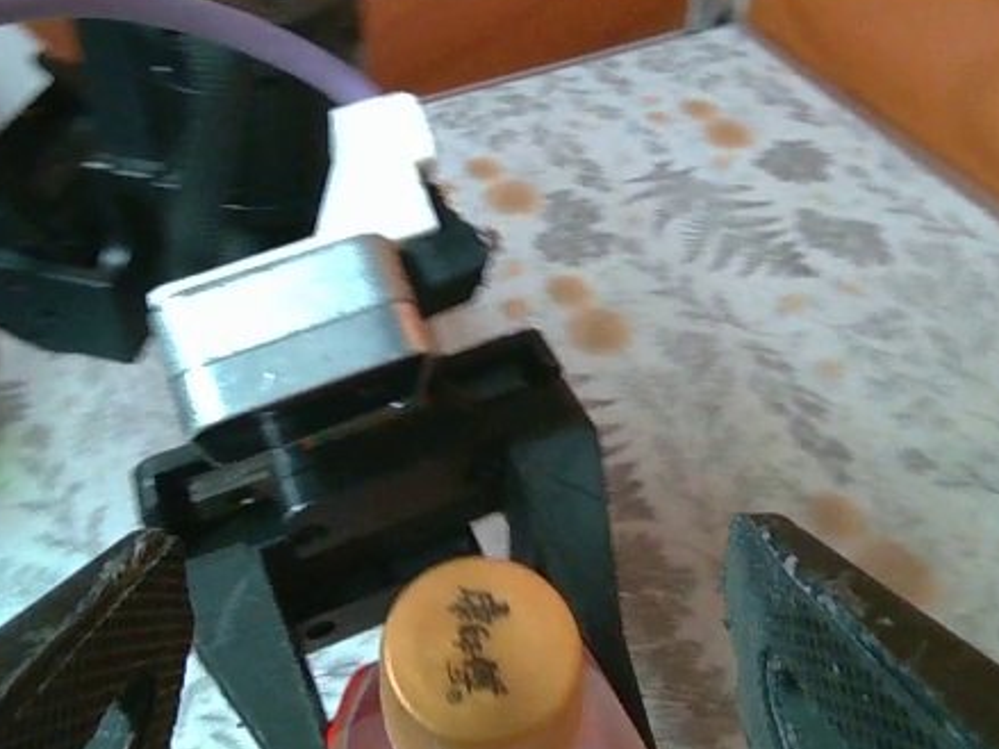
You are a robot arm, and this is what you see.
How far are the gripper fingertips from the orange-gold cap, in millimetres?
36
